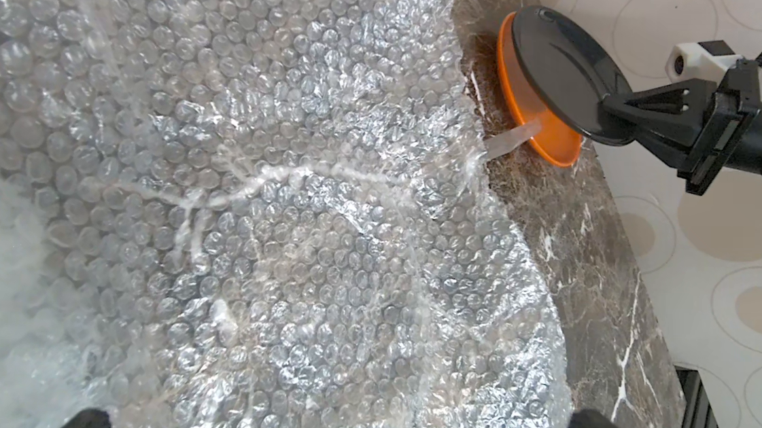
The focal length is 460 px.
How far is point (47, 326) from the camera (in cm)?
13.6
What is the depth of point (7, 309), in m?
0.128
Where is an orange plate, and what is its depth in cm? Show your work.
Position in the image: (556, 141)
Endpoints: (498, 39), (569, 166)
Apparent size = √((569 - 498)² + (166 - 39)²) = 145 px
Real size ≈ 13.6 cm
Distance from the camera = focal length × real size / apparent size = 460 × 13.6 / 145 = 43.1 cm
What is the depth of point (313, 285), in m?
0.232
